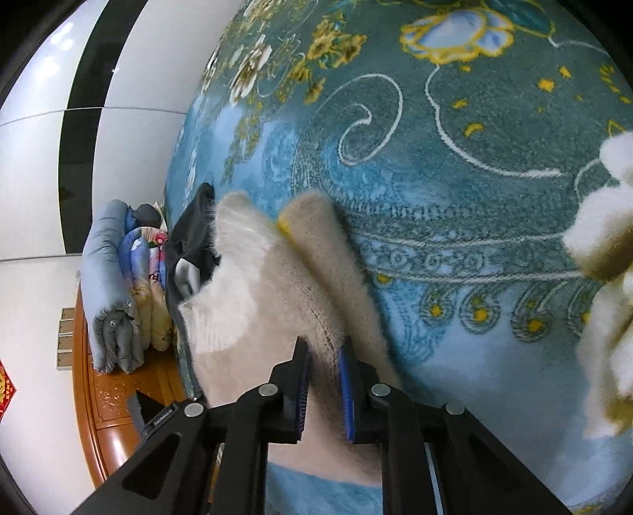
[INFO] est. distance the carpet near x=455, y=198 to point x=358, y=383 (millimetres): 98
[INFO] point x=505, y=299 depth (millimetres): 87
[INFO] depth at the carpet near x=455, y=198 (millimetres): 104
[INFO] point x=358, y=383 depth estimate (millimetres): 82
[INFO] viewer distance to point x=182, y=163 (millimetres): 764
